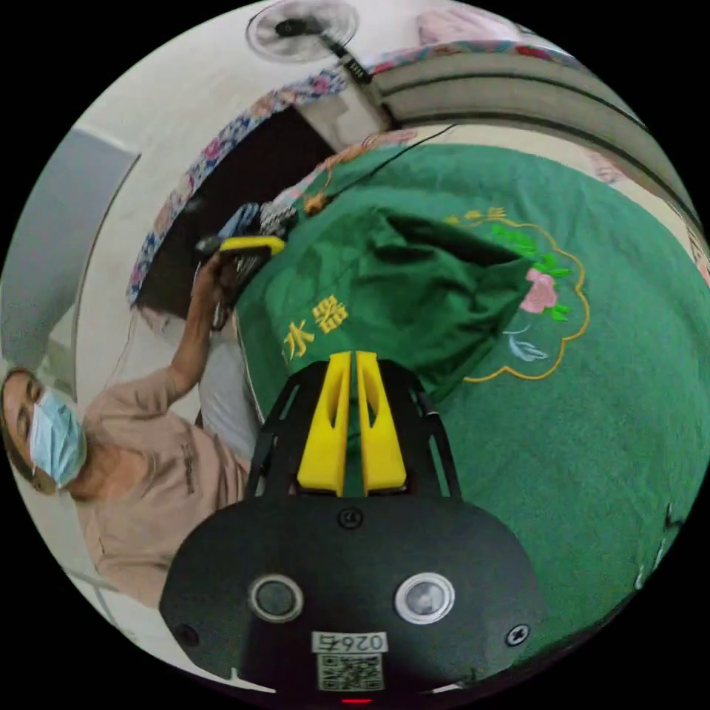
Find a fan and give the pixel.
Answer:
[299, 26]

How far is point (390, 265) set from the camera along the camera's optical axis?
0.975 ft

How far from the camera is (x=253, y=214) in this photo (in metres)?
0.527

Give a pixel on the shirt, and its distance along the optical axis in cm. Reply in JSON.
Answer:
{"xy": [414, 288], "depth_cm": 26.3}

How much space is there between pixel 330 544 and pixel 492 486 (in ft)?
0.714

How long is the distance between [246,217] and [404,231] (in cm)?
54.6

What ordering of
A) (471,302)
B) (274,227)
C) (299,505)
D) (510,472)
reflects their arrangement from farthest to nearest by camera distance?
(274,227)
(471,302)
(510,472)
(299,505)

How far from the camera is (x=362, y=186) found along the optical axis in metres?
0.503

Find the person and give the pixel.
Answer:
(141, 458)

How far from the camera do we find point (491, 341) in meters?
0.215

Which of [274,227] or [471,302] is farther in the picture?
[274,227]

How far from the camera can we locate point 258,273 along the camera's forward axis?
703 millimetres

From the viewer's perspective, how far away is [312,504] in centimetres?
4.7

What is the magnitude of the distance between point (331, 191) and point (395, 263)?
1.895 ft

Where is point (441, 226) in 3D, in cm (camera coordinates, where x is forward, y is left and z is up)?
(25.5, -12.0, 19.3)

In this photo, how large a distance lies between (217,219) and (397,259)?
1.162 m

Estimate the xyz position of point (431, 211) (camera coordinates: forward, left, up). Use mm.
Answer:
(326, -139, 283)

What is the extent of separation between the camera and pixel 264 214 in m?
0.588

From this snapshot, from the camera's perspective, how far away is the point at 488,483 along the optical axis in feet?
0.568

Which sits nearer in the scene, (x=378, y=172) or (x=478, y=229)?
(x=478, y=229)
